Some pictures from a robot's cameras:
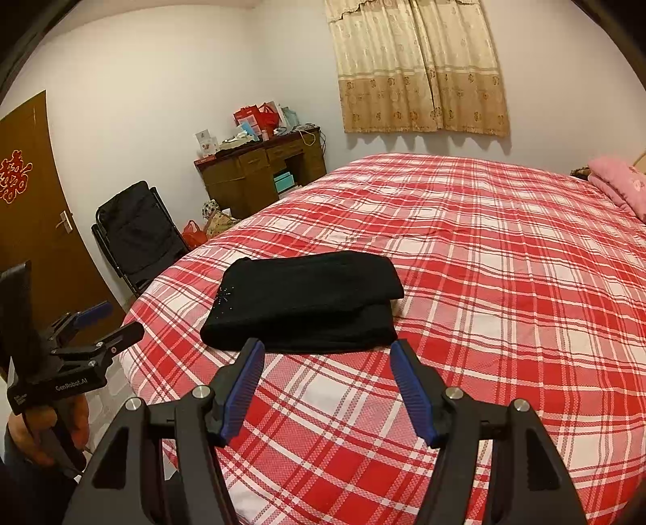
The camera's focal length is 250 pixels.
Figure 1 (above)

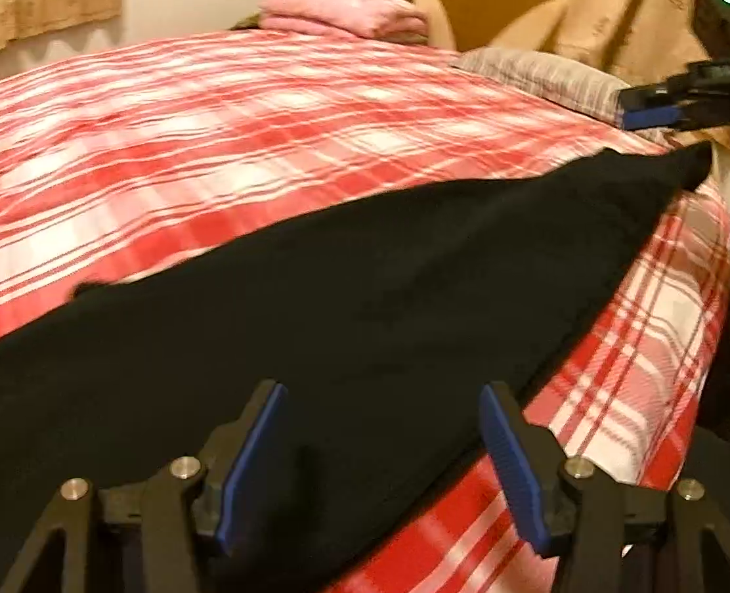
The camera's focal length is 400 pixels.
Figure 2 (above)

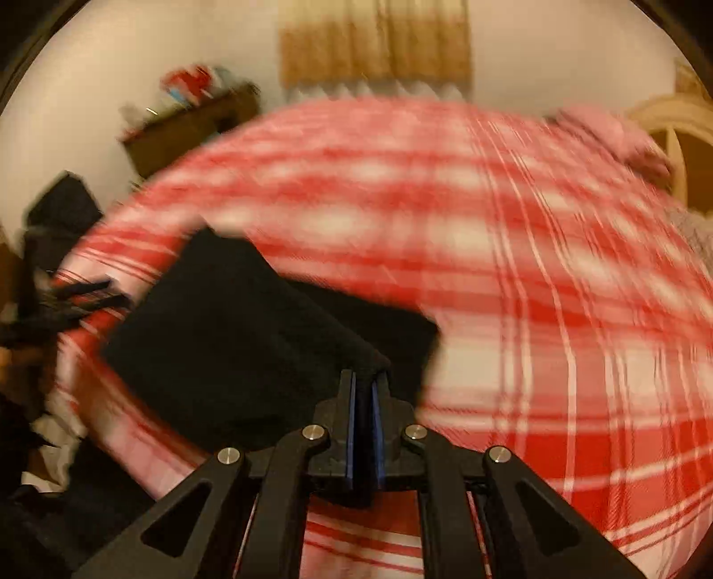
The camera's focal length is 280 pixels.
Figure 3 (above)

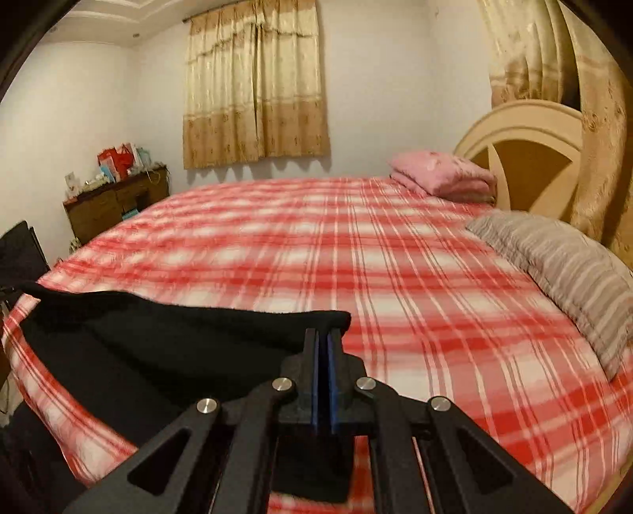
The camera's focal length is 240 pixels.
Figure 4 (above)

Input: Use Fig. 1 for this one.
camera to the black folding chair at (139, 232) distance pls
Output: 1375 millimeters
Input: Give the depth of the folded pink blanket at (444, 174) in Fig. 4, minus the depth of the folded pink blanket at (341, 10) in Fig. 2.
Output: -203 millimeters
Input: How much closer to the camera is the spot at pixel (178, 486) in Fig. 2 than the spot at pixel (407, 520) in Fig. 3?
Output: 54 millimeters
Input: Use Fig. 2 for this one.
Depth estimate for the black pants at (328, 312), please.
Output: 191 millimeters
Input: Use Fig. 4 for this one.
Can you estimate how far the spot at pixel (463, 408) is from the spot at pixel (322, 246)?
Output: 448 millimeters
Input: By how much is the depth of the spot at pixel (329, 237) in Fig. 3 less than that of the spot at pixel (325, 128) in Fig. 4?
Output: 1629 millimeters
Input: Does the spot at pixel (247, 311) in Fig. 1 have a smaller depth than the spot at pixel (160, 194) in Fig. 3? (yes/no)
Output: yes
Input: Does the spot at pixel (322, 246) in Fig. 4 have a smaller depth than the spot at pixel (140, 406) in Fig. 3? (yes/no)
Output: no
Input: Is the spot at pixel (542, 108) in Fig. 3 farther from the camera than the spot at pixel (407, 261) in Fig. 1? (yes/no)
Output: yes
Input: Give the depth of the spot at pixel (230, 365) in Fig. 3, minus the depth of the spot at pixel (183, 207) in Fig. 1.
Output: -1654 millimeters
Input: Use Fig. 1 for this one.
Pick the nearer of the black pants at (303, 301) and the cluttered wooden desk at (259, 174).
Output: the black pants
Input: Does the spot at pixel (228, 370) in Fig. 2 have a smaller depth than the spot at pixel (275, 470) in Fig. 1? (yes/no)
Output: yes
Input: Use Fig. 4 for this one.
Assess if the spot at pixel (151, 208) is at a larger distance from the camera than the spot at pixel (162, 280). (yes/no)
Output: yes
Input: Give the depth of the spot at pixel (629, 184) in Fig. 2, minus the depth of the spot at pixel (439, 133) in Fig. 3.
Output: -266 millimeters
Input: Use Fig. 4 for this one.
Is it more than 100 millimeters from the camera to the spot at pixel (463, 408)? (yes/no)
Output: yes
